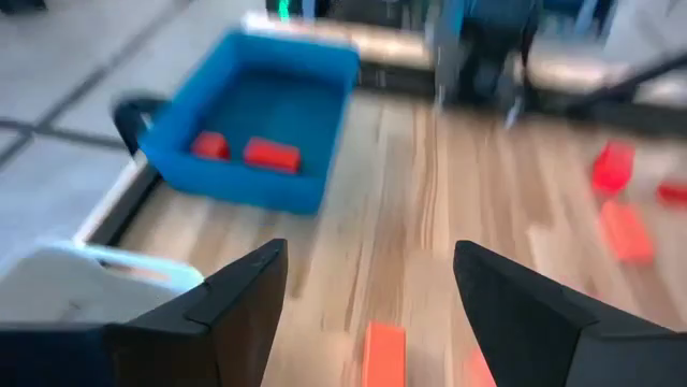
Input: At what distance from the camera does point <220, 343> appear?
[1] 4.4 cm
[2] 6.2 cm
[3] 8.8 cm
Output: 2
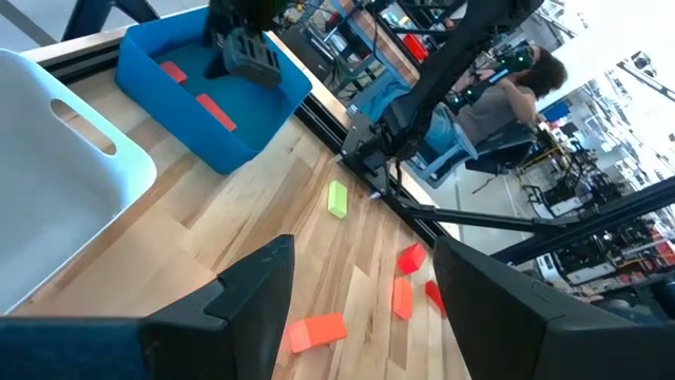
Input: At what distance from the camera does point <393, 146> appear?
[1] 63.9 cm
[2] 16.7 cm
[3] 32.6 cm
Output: 1
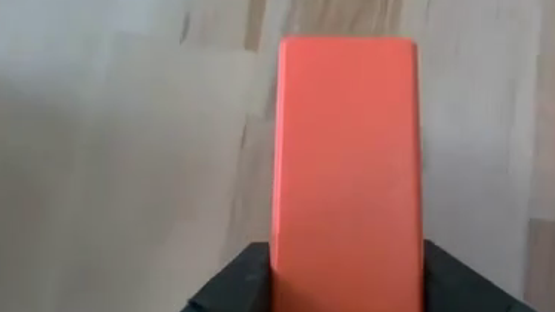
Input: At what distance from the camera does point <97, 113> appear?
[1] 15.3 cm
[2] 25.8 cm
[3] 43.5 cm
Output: 1
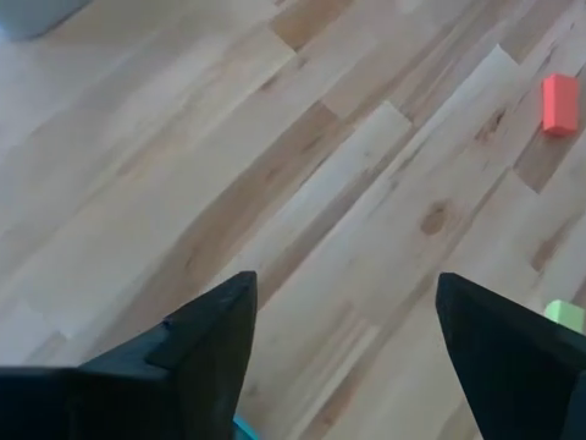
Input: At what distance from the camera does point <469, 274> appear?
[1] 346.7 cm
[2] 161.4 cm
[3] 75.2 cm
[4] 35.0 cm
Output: 4
